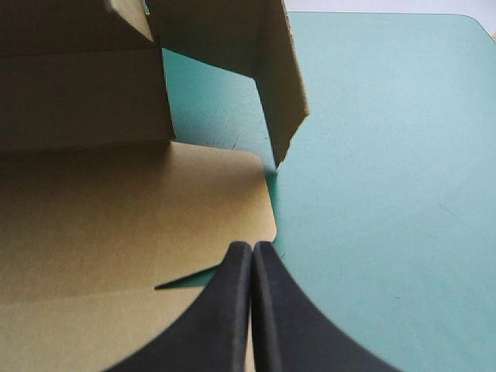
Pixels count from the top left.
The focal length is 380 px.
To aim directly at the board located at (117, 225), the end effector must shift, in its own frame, down.
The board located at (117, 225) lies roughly 0.231 meters from the fingertips.
